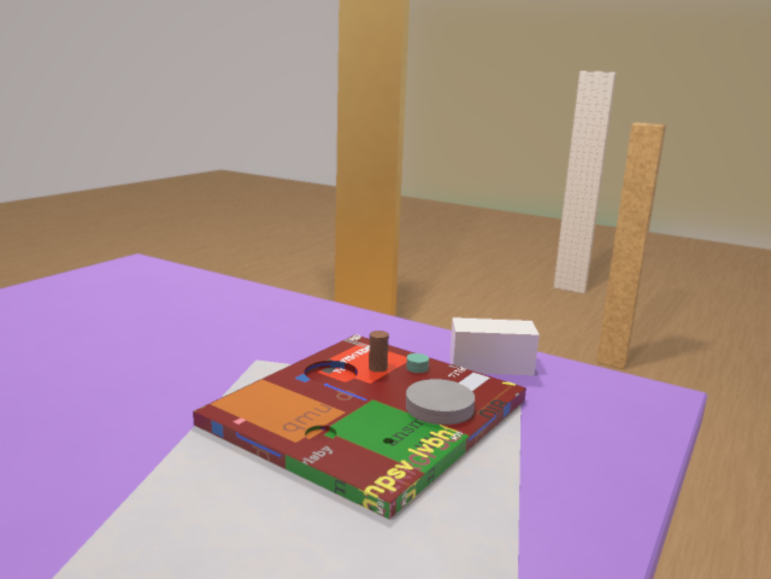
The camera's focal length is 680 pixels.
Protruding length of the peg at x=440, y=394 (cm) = 1 centimetre
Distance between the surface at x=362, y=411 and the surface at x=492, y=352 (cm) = 14 centimetres
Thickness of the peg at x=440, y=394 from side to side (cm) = 5 centimetres
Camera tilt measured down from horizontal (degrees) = 18 degrees
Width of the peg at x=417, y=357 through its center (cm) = 2 centimetres
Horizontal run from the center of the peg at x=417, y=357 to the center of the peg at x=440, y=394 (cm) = 7 centimetres
